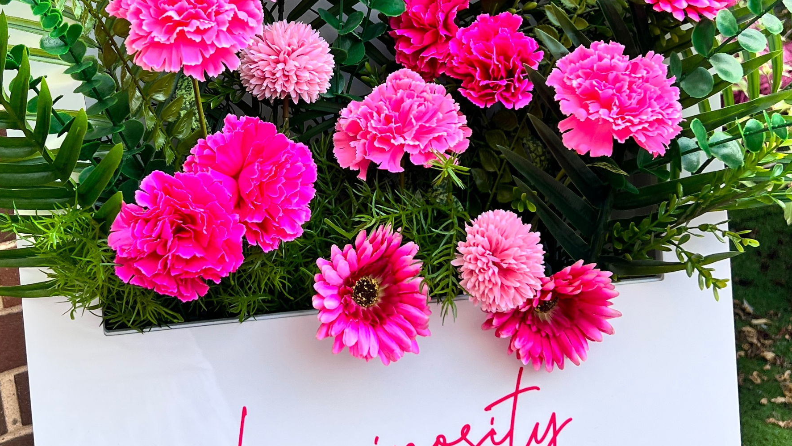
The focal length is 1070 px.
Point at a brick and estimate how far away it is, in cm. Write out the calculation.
Location: (23, 397)
Edge pixels: (22, 370), (27, 425)
Span in the image = √((27 − 22)² + (425 − 370)²) = 55 px
Real span ≈ 5.4 cm
Depth = focal length × real span ÷ span in the image = 1070 × 5.4 ÷ 55 = 105.1 cm
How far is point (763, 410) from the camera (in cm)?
141.6
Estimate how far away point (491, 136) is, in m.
0.876
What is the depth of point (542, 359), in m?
0.863
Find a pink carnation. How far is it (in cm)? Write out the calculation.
Location: (188, 11)
Edge pixels: (108, 11), (261, 11)
Span in the image = 261 − 108 = 153 px
Real span ≈ 10.3 cm
Depth = focal length × real span ÷ span in the image = 1070 × 10.3 ÷ 153 = 72.0 cm
